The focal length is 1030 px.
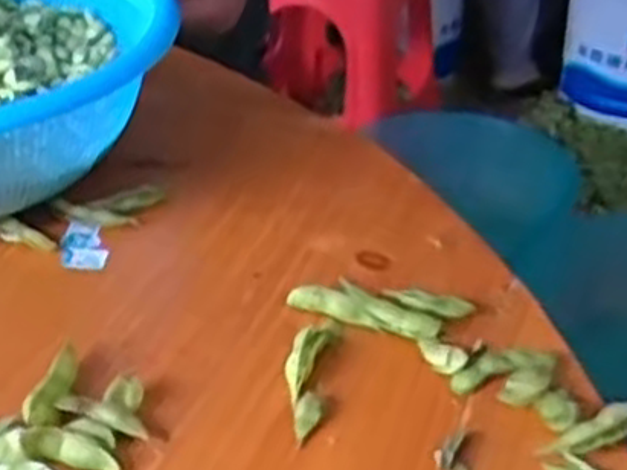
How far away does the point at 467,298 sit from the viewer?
501 mm

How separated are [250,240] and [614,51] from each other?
6.164ft

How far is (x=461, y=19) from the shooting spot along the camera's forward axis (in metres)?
2.301

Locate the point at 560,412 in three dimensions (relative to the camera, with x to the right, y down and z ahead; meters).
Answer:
(0.098, 0.071, 0.425)

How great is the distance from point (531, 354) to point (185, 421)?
0.153m

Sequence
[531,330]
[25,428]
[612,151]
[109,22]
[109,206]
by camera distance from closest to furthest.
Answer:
1. [25,428]
2. [531,330]
3. [109,206]
4. [109,22]
5. [612,151]

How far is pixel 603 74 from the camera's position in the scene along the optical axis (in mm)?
2310

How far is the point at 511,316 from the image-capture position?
19.58 inches

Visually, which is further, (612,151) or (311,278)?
(612,151)

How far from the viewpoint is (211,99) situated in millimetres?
710

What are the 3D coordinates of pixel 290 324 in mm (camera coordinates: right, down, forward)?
(-11, 43, 492)

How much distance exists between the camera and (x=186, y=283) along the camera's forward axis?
20.50 inches

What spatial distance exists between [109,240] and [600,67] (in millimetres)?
1941

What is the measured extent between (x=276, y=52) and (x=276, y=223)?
1743 millimetres

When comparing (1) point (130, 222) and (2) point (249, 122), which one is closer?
(1) point (130, 222)

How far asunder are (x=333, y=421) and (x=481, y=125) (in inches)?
69.09

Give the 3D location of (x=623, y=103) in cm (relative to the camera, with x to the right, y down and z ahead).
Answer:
(67.8, -29.2, 236.8)

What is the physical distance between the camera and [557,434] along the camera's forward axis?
0.424 m

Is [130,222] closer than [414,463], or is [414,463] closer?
[414,463]

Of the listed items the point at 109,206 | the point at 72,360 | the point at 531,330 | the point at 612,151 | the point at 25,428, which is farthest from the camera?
the point at 612,151

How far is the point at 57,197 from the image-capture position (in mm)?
553

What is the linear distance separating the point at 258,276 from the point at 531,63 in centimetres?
208.1

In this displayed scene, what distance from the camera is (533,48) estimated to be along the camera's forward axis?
2.451 metres
